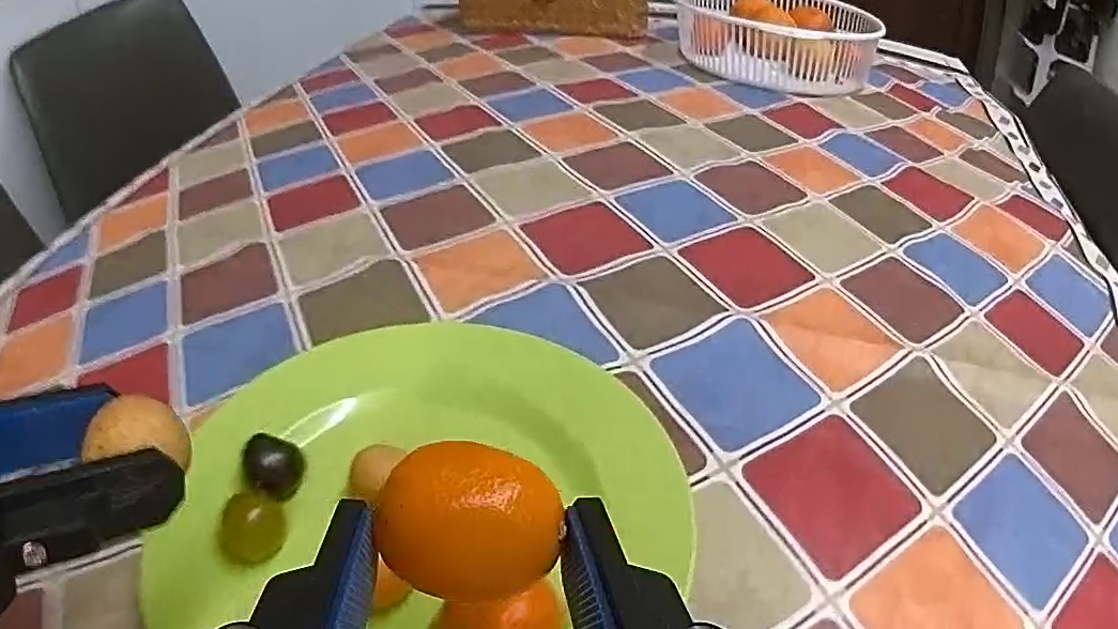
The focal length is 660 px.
The true width of the larger orange seen at column 468, row 517 is 34 millimetres.
In this image, the depth of the speckled tan fruit seen at column 135, row 420 is roughly 139 millimetres.
A string stretched from the white plastic basket seen at column 753, row 54 to the speckled tan fruit seen at column 135, row 420 would measure 696 millimetres.
